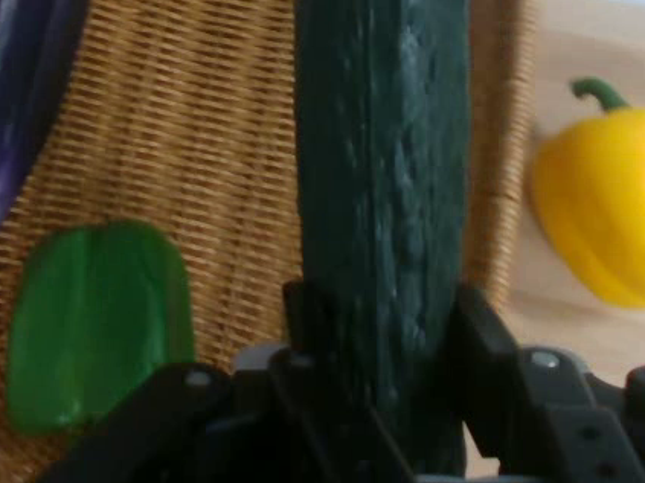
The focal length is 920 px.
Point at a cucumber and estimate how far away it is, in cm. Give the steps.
Position in the image: (381, 92)
Endpoints: (296, 117), (468, 120)
Span in the image = √((468 − 296)² + (120 − 117)²) = 172 px
True span ≈ 3.0 cm
Depth = focal length × true span ÷ span in the image = 920 × 3.0 ÷ 172 = 16.0 cm
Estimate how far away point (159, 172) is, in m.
0.41
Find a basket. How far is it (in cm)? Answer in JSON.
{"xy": [214, 75], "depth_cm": 41.8}
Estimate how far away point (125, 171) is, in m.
0.41
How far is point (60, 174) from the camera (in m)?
0.41
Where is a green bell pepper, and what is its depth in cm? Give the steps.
Position in the image: (96, 325)
Endpoints: (8, 334), (192, 317)
Span in the image = √((192 − 8)² + (334 − 317)²) = 185 px
True span ≈ 7.1 cm
Depth = focal length × true span ÷ span in the image = 920 × 7.1 ÷ 185 = 35.3 cm
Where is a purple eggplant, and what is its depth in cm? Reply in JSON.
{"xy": [8, 92], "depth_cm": 39.4}
